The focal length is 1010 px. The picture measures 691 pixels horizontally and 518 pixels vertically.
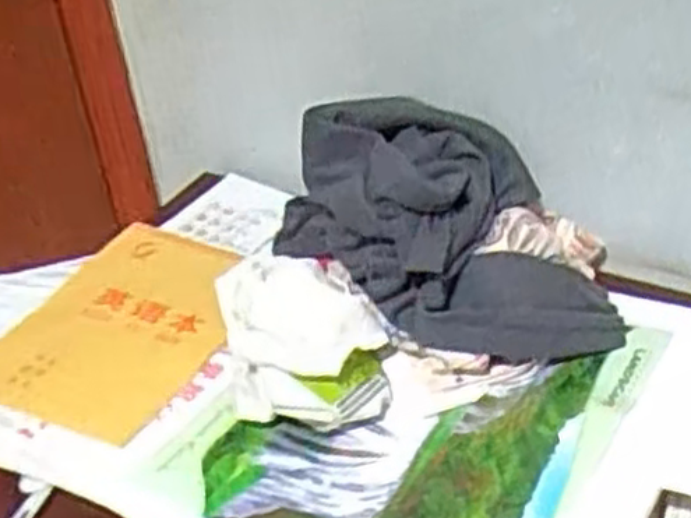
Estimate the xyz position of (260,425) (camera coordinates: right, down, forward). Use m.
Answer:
(-0.069, 0.137, 0.846)

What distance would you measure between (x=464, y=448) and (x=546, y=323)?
0.415ft

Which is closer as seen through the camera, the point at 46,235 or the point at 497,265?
the point at 497,265

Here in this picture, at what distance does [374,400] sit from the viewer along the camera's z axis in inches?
33.29

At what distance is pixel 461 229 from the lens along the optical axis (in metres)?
0.861

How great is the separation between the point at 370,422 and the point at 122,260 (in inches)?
13.68

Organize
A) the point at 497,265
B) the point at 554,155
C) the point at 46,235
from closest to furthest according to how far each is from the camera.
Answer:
1. the point at 497,265
2. the point at 554,155
3. the point at 46,235

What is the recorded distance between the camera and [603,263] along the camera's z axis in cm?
97.7

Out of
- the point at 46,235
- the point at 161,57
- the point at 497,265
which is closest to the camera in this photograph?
the point at 497,265

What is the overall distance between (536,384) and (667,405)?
0.361ft

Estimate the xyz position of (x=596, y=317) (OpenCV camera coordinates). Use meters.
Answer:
(0.217, 0.051, 0.859)

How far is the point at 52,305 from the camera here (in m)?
0.996

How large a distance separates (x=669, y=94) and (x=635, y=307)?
195 millimetres

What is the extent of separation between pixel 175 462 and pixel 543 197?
424 millimetres

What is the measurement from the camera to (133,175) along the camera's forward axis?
5.046 ft

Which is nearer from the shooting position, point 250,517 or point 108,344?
point 250,517

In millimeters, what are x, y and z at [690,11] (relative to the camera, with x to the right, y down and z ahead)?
(284, -204, 805)

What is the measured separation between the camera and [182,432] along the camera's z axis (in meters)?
0.857

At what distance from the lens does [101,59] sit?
1.343m

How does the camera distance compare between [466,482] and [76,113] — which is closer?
[466,482]

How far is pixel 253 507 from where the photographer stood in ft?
2.591

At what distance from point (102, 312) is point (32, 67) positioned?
1.984ft

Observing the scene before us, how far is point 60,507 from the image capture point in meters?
0.798
